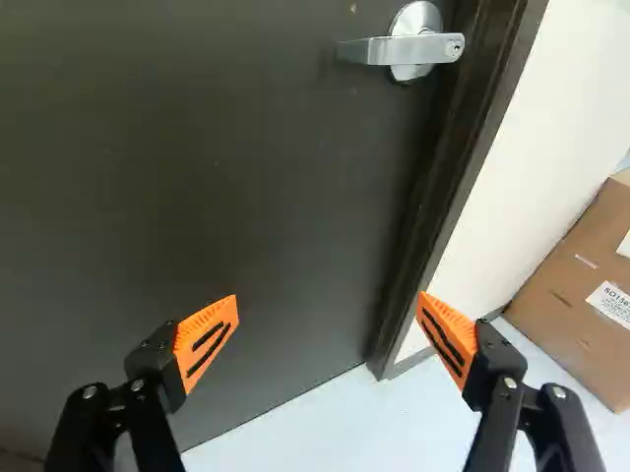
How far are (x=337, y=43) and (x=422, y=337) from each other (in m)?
0.864

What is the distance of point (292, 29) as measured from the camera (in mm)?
243

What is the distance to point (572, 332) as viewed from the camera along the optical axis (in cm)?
88.3

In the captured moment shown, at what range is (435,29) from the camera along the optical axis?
0.943 feet

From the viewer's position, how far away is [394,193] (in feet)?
1.469

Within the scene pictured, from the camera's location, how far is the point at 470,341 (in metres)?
0.125

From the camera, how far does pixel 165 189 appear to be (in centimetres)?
27.9

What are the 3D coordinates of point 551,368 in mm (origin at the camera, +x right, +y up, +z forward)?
(954, -513, 954)

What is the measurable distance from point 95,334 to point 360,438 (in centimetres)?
79.0

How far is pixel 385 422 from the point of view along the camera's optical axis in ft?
2.599

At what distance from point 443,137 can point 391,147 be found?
8.0cm

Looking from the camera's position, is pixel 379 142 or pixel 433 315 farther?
pixel 379 142

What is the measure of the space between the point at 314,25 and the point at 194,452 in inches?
42.26

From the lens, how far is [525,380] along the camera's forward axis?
0.921 meters

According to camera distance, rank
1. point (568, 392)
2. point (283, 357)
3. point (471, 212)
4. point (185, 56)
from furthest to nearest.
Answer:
1. point (283, 357)
2. point (471, 212)
3. point (185, 56)
4. point (568, 392)

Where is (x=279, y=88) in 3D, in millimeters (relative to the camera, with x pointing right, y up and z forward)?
(-51, 180, 269)

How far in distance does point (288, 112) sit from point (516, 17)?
10.90 inches

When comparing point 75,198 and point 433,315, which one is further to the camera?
point 75,198

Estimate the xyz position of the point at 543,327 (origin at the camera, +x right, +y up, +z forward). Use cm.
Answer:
(93.4, -34.9, 97.6)

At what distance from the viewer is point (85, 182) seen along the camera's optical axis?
0.797 ft

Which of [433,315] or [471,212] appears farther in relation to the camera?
[471,212]

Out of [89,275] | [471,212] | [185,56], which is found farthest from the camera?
[471,212]

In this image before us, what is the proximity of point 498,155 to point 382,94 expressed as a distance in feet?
0.731
